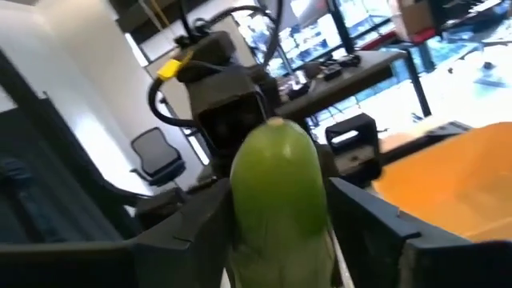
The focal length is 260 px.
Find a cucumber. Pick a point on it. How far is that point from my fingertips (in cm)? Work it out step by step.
Where the fingertips would meet: pixel (285, 188), depth: about 10.9 cm
Cucumber: pixel (282, 258), depth: about 9.1 cm
Forward = object depth - fingertip depth = 9.1 - 10.9 = -1.8 cm
Right of the fingertips: about -0.3 cm
Down from the fingertips: about 2.2 cm
Distance = sqrt(forward^2 + right^2 + down^2) = sqrt((-1.8)^2 + (-0.3)^2 + 2.2^2) = 2.9 cm
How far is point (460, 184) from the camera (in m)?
0.38
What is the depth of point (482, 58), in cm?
285.3
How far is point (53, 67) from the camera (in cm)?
298.8
